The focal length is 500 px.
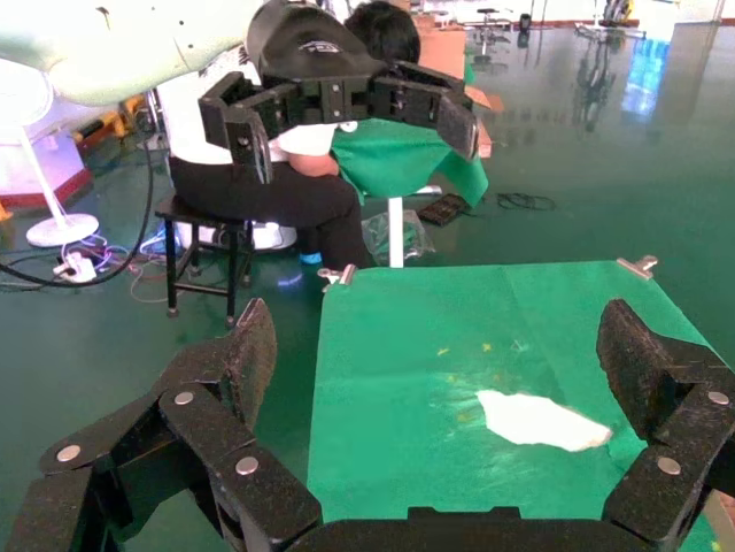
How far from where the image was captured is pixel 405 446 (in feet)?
1.936

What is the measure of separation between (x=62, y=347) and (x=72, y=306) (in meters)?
0.171

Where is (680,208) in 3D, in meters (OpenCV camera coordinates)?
(1.030, -0.222, 1.575)

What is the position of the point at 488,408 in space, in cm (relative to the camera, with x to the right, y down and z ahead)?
(15.6, 17.0, 63.0)

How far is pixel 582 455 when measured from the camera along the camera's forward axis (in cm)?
56.2

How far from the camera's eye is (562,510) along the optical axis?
0.509 m

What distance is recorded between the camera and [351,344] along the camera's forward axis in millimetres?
750

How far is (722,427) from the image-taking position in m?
0.082

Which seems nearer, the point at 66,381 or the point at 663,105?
the point at 66,381

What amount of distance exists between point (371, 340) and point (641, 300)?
459 millimetres

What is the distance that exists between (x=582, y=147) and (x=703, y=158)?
46.4cm

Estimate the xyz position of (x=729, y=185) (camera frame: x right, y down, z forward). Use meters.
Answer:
(1.291, -0.322, 1.690)

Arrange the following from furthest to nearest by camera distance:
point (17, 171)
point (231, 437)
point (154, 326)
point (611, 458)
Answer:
1. point (17, 171)
2. point (154, 326)
3. point (611, 458)
4. point (231, 437)

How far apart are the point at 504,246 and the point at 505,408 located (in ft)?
2.774

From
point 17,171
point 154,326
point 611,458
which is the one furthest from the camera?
point 17,171

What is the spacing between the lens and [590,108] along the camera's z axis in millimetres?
2388

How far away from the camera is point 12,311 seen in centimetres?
133.6

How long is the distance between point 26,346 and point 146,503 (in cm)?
134.6

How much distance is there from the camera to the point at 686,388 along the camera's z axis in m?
0.099

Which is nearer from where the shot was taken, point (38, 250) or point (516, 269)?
point (516, 269)

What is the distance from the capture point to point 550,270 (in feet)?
2.912

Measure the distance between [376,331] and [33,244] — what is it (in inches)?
53.65
